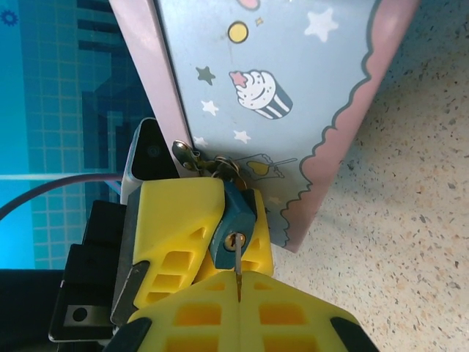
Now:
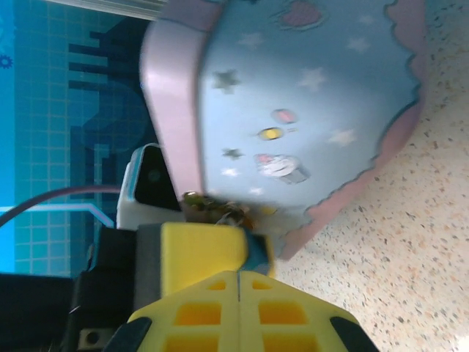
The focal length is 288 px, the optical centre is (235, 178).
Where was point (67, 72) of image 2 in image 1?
[76, 31]
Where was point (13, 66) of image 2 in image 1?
[18, 23]
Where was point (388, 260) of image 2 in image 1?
[461, 287]
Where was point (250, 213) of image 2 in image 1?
moved
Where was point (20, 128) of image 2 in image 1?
[30, 93]
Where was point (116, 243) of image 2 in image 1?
moved
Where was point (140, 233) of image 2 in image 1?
moved
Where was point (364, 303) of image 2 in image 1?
[418, 328]
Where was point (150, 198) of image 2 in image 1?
moved
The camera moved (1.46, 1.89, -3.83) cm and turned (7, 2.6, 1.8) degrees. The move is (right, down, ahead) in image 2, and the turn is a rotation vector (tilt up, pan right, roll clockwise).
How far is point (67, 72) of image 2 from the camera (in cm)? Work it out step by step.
Same point in image 1: (76, 31)
Lens distortion: small
Without the rotation = (76, 31) rotated by (-7, -2.6, -1.8) degrees = (63, 75)
Parallax in x = 63 - 67 = -4 px, too small to triangulate
Depth by eye ~ 67.3 cm
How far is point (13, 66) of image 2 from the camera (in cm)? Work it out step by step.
Same point in image 1: (18, 23)
Lens distortion: small
Without the rotation = (18, 23) rotated by (-7, -2.6, -1.8) degrees = (5, 68)
Parallax in x = 5 - 13 = -8 px, too small to triangulate
Depth by eye ~ 63.6 cm
